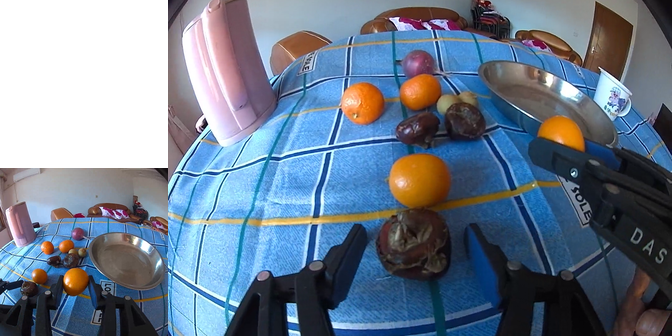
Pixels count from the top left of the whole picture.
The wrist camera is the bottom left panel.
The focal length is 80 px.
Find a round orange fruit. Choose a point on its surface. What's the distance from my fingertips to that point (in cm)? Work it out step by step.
Where the fingertips would meet: at (75, 278), depth: about 12.9 cm
Round orange fruit: at (75, 281), depth: about 9.5 cm
Forward = object depth - fingertip depth = 9.5 - 12.9 = -3.4 cm
Right of the fingertips: about -0.1 cm
Down from the fingertips: about -0.6 cm
Straight-line distance = sqrt(forward^2 + right^2 + down^2) = sqrt((-3.4)^2 + (-0.1)^2 + (-0.6)^2) = 3.5 cm
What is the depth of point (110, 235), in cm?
25.7
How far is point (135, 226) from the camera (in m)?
0.264
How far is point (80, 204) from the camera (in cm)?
212.8
